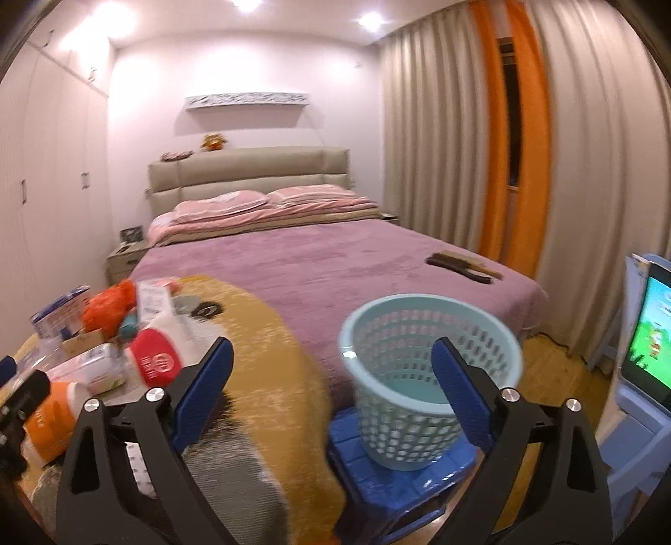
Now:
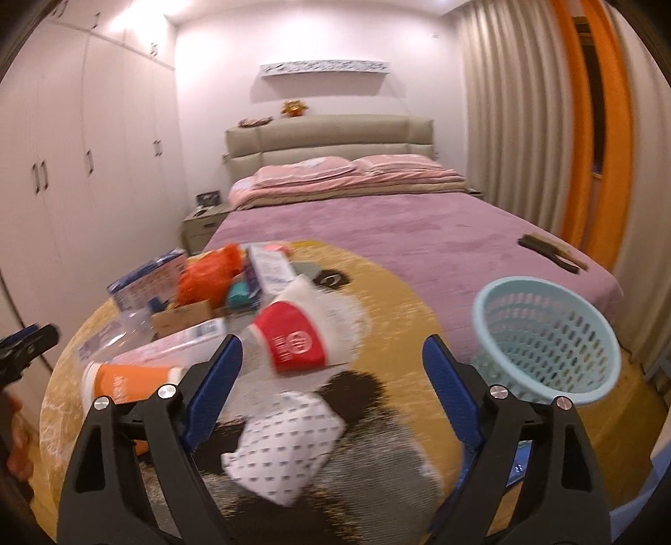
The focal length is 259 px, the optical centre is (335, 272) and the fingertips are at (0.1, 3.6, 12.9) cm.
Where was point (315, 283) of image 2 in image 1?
[193, 314]
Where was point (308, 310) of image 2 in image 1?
[170, 335]
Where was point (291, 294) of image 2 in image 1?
[157, 322]
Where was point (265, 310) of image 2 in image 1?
[138, 336]
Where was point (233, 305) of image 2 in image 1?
[125, 334]
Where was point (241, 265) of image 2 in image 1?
[134, 299]
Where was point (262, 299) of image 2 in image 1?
[139, 327]
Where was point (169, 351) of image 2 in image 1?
[71, 370]
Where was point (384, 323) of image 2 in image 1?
[244, 346]
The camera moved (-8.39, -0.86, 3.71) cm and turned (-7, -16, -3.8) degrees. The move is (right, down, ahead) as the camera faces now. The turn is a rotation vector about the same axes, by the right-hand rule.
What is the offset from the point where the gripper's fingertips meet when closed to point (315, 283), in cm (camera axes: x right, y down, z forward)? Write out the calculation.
Same point in image 1: (193, 314)
Lens distortion: too large to triangulate
Depth ≈ 35.5 cm
Right of the camera = (x − centre x) × depth ÷ focal length = (315 − 335) × 35.5 ÷ 259 = -2.7 cm
Down from the camera = (y − centre y) × depth ÷ focal length = (283 − 272) × 35.5 ÷ 259 = 1.5 cm
From the fingertips = (right, down, depth) − fingertips = (-2.7, 1.5, 35.5) − (0.1, 3.6, 12.9) = (-2.8, -2.1, 22.6) cm
Between the fingers? no
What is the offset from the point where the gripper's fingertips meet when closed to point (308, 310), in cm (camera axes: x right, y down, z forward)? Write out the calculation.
Same point in image 1: (170, 335)
Lens distortion: too large to triangulate
Depth ≈ 24.9 cm
Right of the camera = (x − centre x) × depth ÷ focal length = (308 − 335) × 24.9 ÷ 259 = -2.6 cm
Down from the camera = (y − centre y) × depth ÷ focal length = (310 − 272) × 24.9 ÷ 259 = 3.7 cm
From the fingertips = (right, down, depth) − fingertips = (-2.6, 3.7, 24.9) − (0.1, 3.6, 12.9) = (-2.7, 0.1, 12.0) cm
Between the fingers? no
